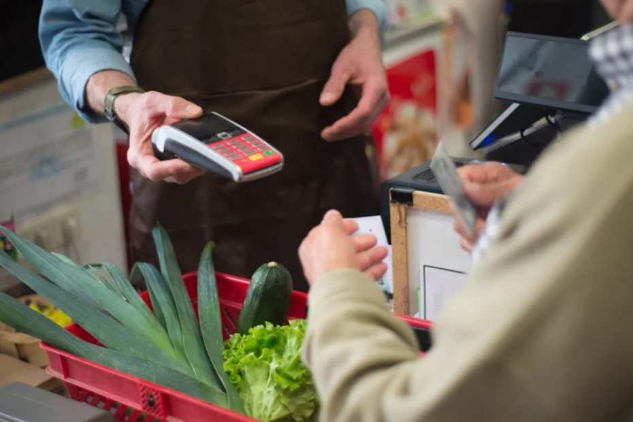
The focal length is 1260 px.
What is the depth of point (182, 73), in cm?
196.6
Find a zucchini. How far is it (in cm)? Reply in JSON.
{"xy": [266, 297], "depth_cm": 168.9}
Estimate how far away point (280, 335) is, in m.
1.637
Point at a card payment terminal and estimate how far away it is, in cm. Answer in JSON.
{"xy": [217, 148], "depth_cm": 159.5}
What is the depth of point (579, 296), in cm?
112.4
